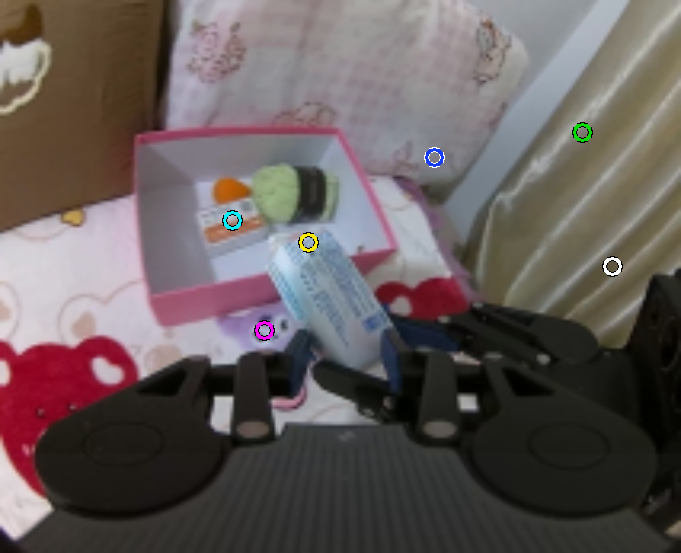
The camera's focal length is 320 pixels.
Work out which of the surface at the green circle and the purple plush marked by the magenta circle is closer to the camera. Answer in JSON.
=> {"estimate": "purple plush marked by the magenta circle"}
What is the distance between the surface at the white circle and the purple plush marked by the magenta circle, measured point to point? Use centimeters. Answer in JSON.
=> {"estimate_cm": 79.2}
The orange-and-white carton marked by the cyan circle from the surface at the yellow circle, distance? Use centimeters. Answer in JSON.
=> {"estimate_cm": 25.5}
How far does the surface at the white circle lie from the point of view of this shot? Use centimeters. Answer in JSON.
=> {"estimate_cm": 58.2}
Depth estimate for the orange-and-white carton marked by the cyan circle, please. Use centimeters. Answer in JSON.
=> {"estimate_cm": 38.3}
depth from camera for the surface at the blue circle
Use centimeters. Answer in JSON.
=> {"estimate_cm": 57.7}
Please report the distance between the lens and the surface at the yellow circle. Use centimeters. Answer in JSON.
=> {"estimate_cm": 16.4}
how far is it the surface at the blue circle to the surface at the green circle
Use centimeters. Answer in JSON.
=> {"estimate_cm": 36.7}
